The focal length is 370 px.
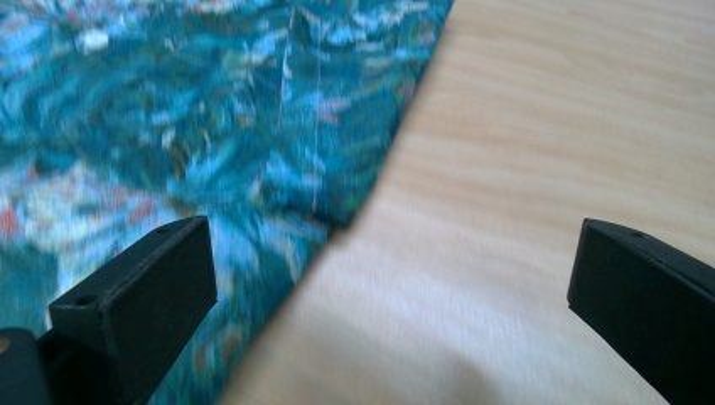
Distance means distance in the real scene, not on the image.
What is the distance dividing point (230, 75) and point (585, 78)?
0.204 m

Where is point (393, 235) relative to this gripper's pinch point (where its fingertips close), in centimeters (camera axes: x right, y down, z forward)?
(0.6, 0.7, 3.4)

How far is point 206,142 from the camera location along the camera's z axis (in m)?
0.169

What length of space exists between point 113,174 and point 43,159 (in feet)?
0.108

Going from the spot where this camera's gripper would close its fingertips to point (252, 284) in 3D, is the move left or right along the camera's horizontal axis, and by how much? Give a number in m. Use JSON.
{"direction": "left", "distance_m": 0.042}

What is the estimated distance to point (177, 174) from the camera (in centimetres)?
15.7

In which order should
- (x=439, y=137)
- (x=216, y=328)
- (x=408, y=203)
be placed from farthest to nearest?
1. (x=439, y=137)
2. (x=408, y=203)
3. (x=216, y=328)

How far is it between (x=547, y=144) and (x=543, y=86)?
0.048 m

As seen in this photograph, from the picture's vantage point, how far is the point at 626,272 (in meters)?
0.072

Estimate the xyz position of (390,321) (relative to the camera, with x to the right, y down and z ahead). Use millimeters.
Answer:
(12, 41, 126)

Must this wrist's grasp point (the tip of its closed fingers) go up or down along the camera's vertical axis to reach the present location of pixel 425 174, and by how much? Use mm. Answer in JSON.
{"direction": "up", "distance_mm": 19}

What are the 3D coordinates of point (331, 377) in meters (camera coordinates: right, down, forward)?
(-0.008, 0.055, 0.115)

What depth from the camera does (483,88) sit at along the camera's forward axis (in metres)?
0.204

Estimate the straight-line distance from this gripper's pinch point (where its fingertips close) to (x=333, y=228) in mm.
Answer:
40

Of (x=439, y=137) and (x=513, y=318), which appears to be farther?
(x=439, y=137)

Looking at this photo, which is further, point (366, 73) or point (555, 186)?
point (366, 73)

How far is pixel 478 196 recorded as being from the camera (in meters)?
0.159

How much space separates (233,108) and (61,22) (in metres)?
0.140

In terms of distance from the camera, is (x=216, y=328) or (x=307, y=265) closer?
(x=216, y=328)

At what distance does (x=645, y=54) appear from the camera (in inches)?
9.10

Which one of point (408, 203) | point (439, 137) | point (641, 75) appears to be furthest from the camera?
point (641, 75)

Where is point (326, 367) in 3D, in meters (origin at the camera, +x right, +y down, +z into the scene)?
(-0.010, 0.053, 0.117)

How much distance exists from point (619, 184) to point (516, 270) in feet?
0.241

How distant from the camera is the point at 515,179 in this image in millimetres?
166

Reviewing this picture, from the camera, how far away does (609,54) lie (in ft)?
0.754

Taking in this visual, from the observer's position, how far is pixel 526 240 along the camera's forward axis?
0.147 m

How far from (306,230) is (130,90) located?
13.3 centimetres
